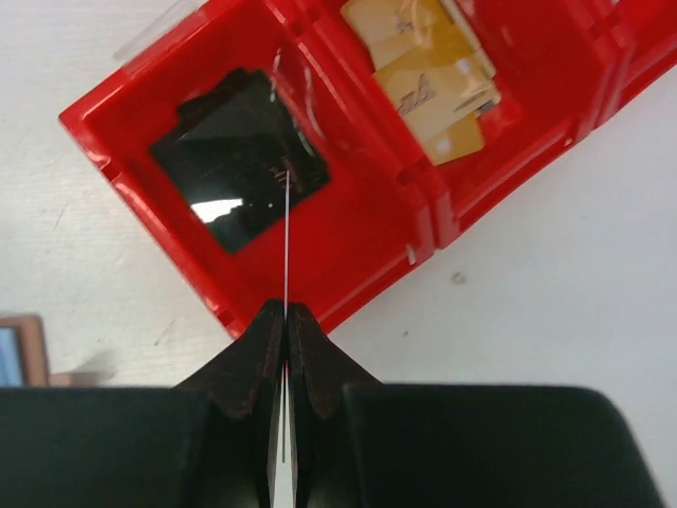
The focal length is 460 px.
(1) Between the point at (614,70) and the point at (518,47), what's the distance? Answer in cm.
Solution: 5.6 centimetres.
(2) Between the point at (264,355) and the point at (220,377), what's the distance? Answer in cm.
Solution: 1.4 centimetres.
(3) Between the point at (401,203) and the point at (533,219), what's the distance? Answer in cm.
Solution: 13.8 centimetres.
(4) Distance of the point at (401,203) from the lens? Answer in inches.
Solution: 9.6 inches.
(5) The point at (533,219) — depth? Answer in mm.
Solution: 336 millimetres.
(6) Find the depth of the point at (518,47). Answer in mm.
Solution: 286 millimetres.
